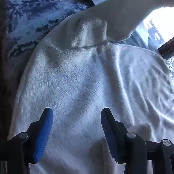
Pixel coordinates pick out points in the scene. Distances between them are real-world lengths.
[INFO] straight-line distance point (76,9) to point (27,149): 0.409 m
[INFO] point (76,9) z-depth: 0.383 m
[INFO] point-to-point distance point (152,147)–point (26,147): 0.070 m
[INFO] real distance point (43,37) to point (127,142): 0.280 m
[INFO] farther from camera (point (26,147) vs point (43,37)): point (43,37)
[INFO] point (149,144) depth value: 0.073 m
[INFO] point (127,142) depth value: 0.073 m
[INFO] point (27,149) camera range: 0.067 m
